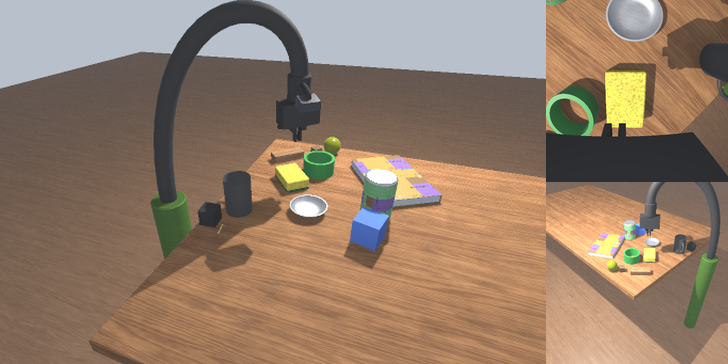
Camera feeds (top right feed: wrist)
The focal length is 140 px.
Prompt: Report the distance the roll of tape lies ahead of the fingertips along the gripper's heading.
Response: 12 cm

Prompt: Which way should the end effector shift to line up with the roll of tape, left or right?
Response: left

Prompt: My hand camera: how far up or down to the bowl from my aim?
Response: up by 14 cm

Prompt: Figure out whether the mug lies left or right of the hand.
Response: right

Prompt: how much up/down does the arm need to go, in the tool frame, to face the mug straight on
Response: up by 6 cm

Prompt: How far sideways must you move the gripper to be aligned with the sponge @ [625, 97]?
Response: right by 1 cm

